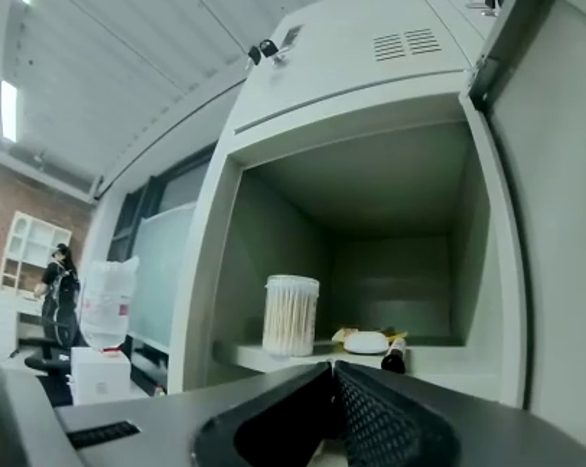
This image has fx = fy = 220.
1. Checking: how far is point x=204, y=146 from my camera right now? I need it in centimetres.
Approximately 218.2 centimetres.
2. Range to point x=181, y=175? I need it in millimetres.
It's about 2469 millimetres away.
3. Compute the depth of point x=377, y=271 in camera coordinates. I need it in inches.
It's about 19.8 inches away.
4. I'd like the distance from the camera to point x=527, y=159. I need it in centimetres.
Its depth is about 7.2 centimetres.
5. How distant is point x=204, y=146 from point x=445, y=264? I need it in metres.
~2.378 metres
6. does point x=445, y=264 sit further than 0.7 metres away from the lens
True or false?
False.
